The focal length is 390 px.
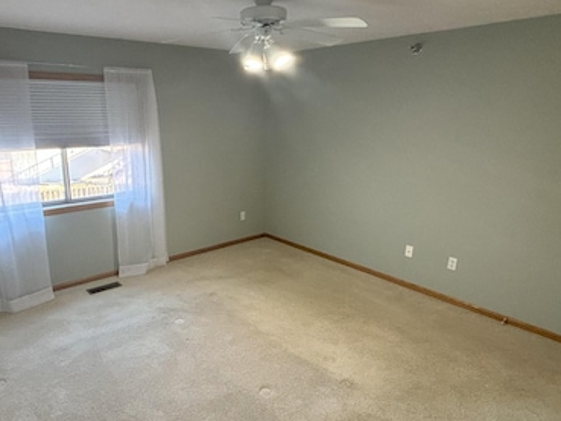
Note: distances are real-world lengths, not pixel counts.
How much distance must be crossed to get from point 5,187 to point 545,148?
13.5 feet

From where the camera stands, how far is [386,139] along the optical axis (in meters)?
3.95

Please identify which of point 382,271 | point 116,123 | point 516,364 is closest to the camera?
point 516,364

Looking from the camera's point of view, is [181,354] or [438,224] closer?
[181,354]

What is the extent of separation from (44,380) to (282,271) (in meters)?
2.54

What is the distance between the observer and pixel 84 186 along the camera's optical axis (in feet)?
11.5

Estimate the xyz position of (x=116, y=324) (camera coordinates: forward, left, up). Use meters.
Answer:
(2.91, 1.34, -0.92)

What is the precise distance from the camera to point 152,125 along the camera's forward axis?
12.1 ft

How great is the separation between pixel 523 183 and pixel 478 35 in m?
1.17

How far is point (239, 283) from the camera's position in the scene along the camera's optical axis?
3846 mm

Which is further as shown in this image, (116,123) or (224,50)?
(224,50)

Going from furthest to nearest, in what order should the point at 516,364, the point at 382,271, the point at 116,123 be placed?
1. the point at 382,271
2. the point at 116,123
3. the point at 516,364

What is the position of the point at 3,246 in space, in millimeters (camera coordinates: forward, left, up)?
(2867, 2322, -306)

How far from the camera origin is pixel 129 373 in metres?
2.37

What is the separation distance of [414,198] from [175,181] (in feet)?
7.85

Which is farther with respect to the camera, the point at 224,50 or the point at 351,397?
the point at 224,50

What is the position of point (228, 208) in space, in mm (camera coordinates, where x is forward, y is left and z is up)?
(4795, 688, 13)

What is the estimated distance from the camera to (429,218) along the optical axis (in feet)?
12.5

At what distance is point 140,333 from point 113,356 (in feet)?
1.05

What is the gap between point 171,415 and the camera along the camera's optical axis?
2.06 m

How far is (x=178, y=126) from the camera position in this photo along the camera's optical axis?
4.06 metres

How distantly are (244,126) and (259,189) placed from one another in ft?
2.78

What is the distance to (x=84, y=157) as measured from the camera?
11.2 feet
